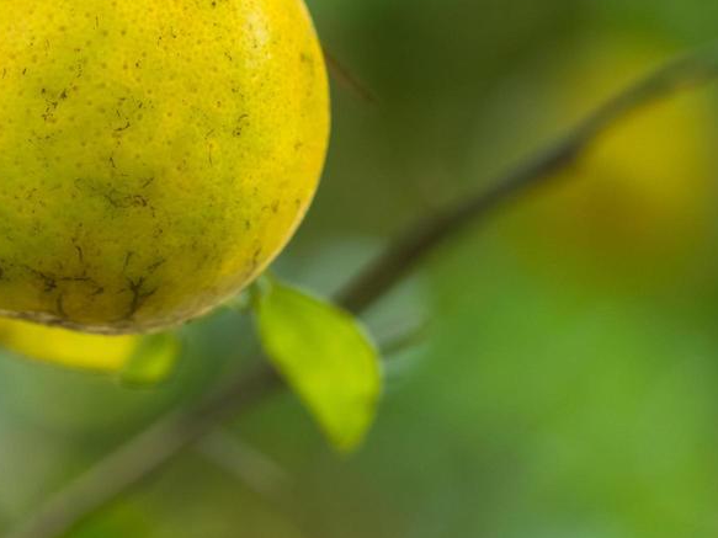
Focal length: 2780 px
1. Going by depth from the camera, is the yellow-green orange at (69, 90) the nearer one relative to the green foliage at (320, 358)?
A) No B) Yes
B
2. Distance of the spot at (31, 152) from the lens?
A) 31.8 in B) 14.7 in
B
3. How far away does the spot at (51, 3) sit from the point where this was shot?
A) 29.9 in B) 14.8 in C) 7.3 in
B
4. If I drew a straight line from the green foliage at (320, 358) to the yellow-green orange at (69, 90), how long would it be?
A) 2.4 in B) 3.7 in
B
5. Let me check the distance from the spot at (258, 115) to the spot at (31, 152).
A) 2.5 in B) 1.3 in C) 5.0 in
B
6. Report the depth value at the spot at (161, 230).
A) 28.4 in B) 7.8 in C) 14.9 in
C
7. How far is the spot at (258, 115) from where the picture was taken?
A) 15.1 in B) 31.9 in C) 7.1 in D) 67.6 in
A
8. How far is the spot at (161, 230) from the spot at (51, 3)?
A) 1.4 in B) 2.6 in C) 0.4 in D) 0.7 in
A
